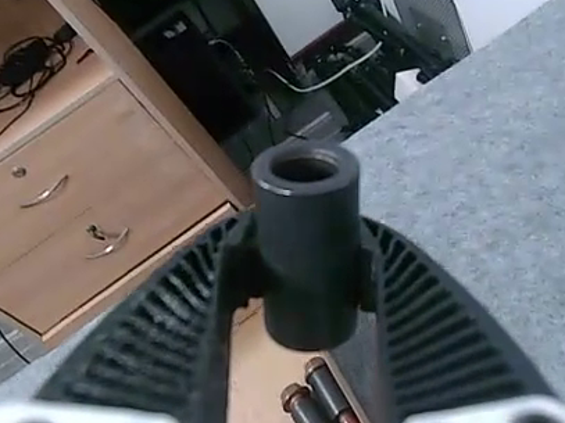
Prompt: how wide the black sleeve is? Report lengths in centimetres.
Response: 1.9 centimeters

Prompt: Estimate the distance from the camera to the black sleeve. Report lengths in centimetres.
Response: 11.5 centimeters

Prompt: how big is the black sleeve lengthwise
Report lengths in centimetres.
Response: 4.2 centimeters

